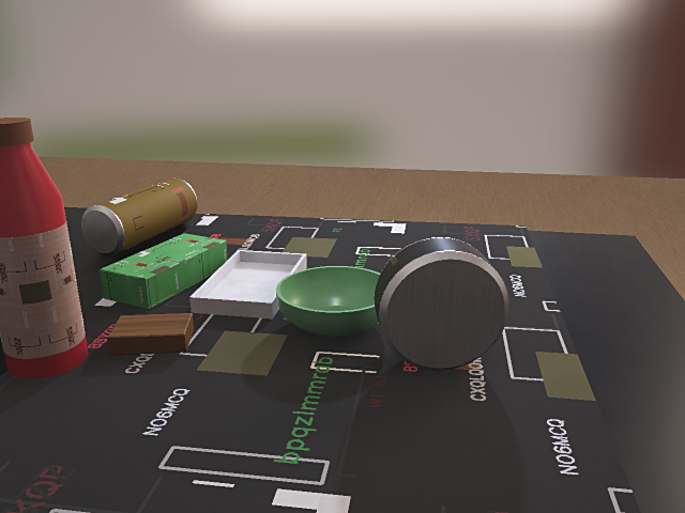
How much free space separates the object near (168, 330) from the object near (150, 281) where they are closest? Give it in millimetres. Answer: 40 mm
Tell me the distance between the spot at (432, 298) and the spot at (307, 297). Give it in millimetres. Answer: 139 mm
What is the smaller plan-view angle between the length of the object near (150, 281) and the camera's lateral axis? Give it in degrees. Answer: 64°
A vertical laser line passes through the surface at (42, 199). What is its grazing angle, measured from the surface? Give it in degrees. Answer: 21°
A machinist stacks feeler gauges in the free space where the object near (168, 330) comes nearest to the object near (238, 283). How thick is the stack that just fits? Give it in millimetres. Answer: 29 mm
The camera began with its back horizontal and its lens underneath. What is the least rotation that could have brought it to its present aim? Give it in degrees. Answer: 70°
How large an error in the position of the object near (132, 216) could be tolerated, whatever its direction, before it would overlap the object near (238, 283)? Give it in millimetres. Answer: 111 mm
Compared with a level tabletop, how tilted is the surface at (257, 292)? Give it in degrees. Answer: 0°
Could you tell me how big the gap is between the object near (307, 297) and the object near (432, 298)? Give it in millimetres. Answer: 8 mm
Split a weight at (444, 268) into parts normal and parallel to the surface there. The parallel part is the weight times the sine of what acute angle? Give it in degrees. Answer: 90°
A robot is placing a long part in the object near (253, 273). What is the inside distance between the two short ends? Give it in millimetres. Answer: 109 mm
